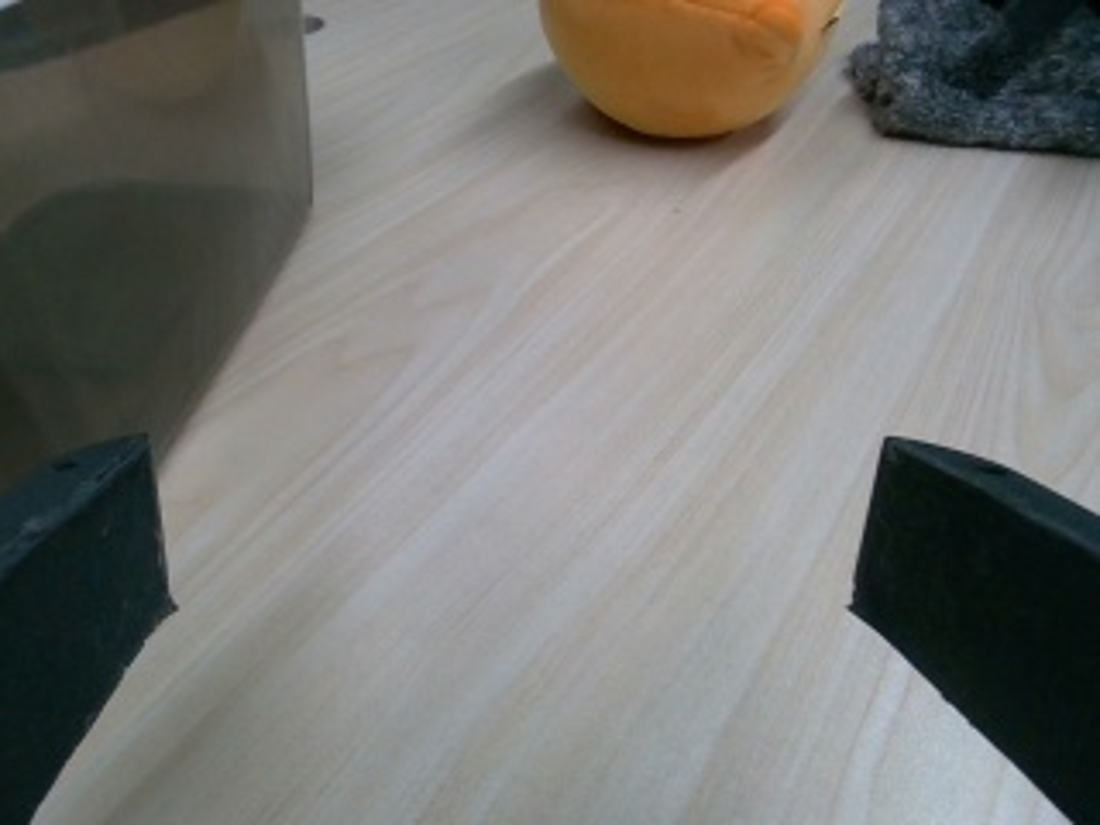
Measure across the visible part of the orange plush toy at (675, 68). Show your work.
Actual size ~ 10.1 cm
Opposite edges: (565, 68), (812, 68)
Size in the image = 812 - 565 = 247 px
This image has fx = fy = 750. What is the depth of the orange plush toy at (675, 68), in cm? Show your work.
Distance from the camera = focal length * actual size / size in the image = 750 * 10.1 / 247 = 30.7 cm
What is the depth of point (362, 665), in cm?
16.3
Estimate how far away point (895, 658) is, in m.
0.159
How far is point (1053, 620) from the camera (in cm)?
6.8
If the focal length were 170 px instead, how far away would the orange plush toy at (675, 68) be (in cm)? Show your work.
Distance from the camera = focal length * actual size / size in the image = 170 * 10.1 / 247 = 7.0 cm
